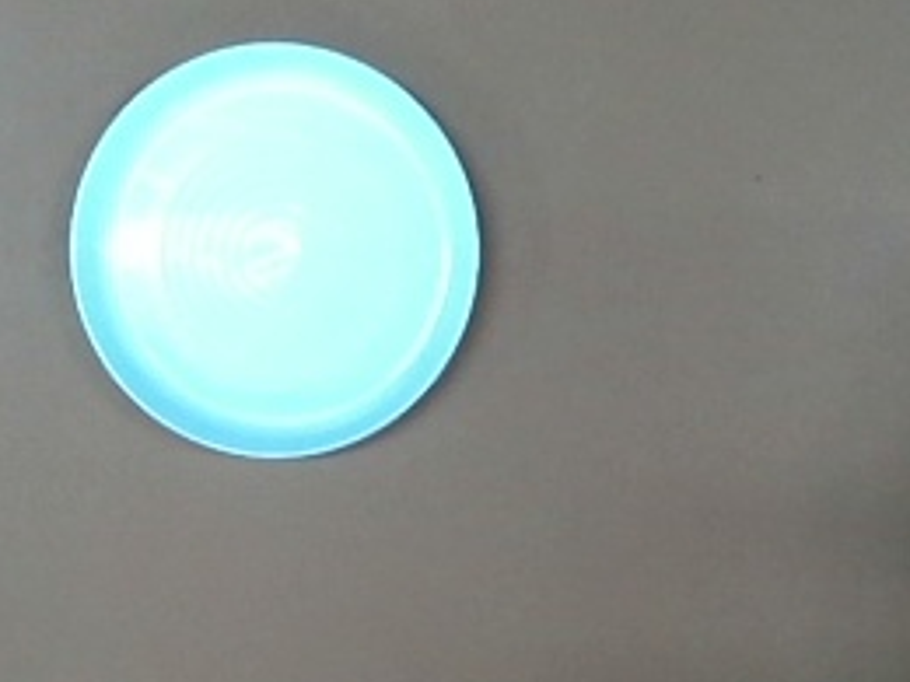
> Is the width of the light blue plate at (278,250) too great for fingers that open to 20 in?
No.
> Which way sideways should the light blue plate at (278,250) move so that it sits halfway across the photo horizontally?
Right.
